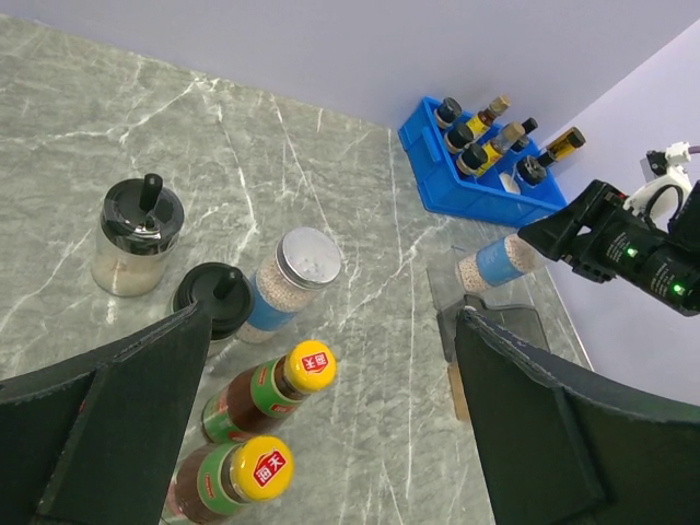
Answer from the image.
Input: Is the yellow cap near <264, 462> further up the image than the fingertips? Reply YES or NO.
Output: NO
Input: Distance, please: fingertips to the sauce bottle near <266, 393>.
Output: approx. 17.1 cm
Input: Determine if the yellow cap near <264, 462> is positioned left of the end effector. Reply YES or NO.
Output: YES
